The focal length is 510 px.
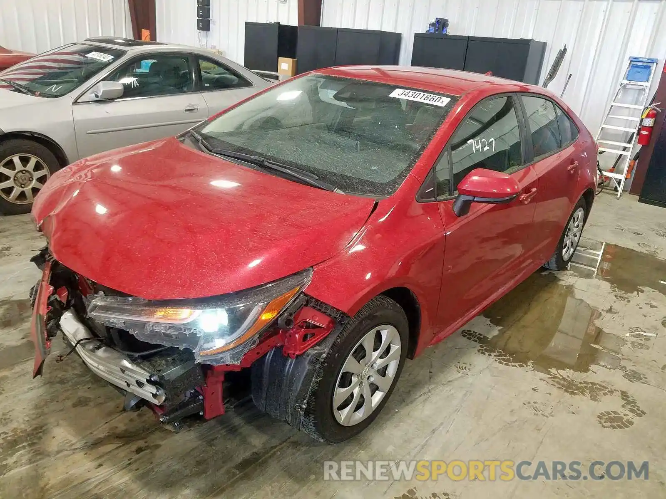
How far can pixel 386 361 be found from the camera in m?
2.05

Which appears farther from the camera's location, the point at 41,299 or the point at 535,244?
the point at 535,244

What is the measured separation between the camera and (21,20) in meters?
8.33

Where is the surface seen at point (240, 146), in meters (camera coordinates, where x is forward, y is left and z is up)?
(2.41, 0.44, 0.49)

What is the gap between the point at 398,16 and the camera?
738 cm

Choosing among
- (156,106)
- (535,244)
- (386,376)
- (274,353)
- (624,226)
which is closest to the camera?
(274,353)

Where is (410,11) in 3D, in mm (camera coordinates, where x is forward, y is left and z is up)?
(7266, -1109, 3424)

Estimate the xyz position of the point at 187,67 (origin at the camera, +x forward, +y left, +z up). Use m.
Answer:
(4.64, 1.34, 1.67)

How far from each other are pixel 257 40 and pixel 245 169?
21.8 ft

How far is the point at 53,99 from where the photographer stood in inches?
157

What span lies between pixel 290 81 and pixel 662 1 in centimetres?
516

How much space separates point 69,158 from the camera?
405cm

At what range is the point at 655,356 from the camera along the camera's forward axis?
2914mm

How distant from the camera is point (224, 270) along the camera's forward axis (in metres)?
1.57

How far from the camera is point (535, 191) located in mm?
2713

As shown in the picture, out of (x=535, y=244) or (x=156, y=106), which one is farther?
(x=156, y=106)

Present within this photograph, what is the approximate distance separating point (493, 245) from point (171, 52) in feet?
11.5

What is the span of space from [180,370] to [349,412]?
0.71 m

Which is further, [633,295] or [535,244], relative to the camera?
[633,295]

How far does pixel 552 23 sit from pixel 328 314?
6.26 m

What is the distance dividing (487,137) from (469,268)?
0.64 meters

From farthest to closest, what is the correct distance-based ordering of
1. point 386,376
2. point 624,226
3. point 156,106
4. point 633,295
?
point 624,226 → point 156,106 → point 633,295 → point 386,376

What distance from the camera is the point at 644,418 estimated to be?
241cm
